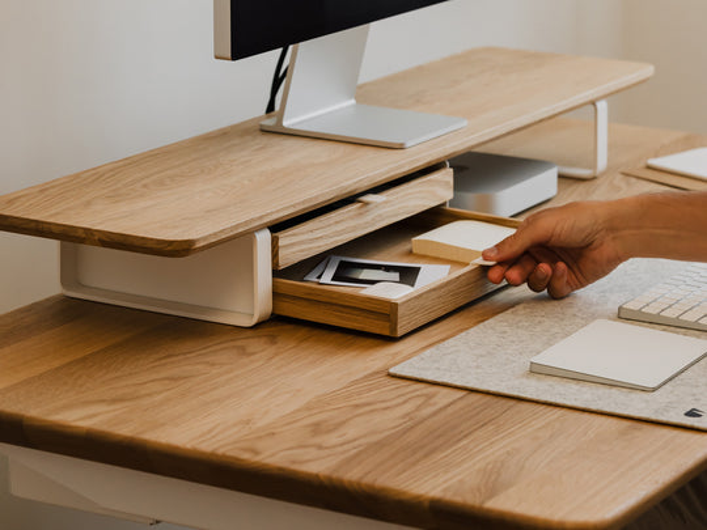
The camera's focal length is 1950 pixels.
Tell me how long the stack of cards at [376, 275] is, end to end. 0.5 ft.
